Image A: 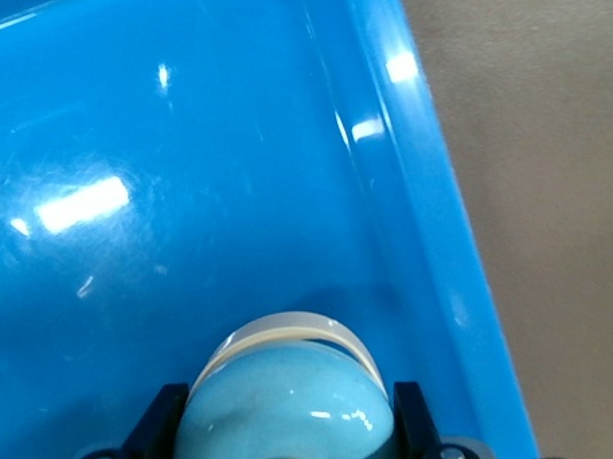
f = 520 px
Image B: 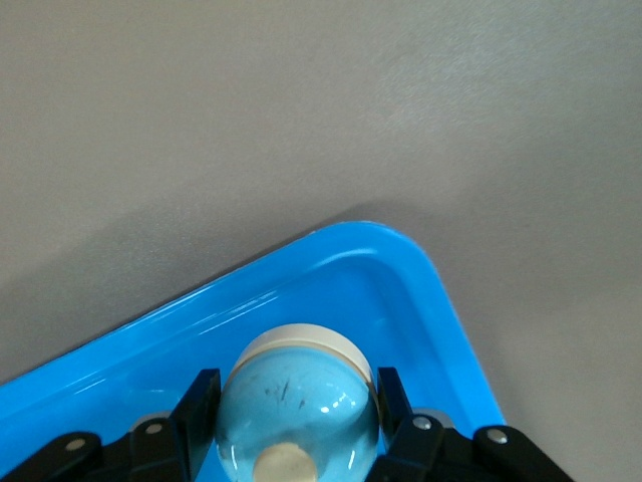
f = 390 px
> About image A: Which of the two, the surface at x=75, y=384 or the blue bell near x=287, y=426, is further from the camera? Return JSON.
{"result": "surface at x=75, y=384"}
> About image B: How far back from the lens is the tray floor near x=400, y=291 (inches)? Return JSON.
{"result_in": 6.6}
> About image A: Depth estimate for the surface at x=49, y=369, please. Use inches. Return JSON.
{"result_in": 7.4}
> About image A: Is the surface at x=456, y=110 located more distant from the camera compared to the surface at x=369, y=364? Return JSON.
{"result": true}
